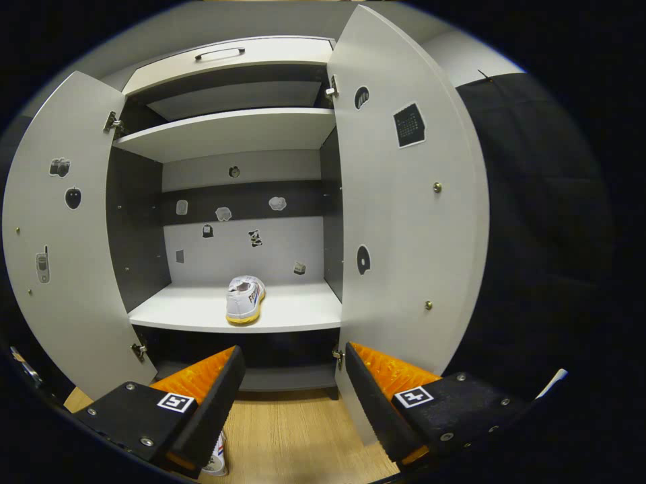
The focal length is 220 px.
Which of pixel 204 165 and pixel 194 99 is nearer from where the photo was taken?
pixel 194 99

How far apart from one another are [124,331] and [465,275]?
584 millimetres

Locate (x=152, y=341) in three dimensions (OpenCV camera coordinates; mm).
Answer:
(-460, 317, 392)

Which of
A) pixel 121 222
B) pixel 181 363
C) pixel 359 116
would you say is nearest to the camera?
pixel 359 116

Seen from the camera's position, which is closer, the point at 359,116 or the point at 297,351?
the point at 359,116

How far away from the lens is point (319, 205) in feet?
2.089

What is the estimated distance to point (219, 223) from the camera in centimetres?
58.2

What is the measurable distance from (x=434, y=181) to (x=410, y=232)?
2.27 inches

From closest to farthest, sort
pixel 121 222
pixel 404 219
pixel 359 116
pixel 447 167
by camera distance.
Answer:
pixel 447 167 → pixel 404 219 → pixel 359 116 → pixel 121 222

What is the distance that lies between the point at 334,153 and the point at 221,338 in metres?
0.694

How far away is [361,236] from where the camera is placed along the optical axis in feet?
0.972

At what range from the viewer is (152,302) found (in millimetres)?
408

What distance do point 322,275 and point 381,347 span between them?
0.457m

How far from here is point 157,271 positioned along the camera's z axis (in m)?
0.489

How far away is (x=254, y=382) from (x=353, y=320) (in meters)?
0.365

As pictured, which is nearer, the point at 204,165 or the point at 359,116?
the point at 359,116

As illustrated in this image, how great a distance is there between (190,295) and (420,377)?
583mm

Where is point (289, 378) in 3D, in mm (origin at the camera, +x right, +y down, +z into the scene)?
(-71, 407, 452)

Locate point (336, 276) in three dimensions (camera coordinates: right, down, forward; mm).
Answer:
(34, 96, 520)

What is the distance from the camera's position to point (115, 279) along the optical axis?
0.286 metres

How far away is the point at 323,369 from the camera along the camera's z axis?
492 mm

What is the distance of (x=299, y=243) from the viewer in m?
0.645

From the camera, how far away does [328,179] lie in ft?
1.708
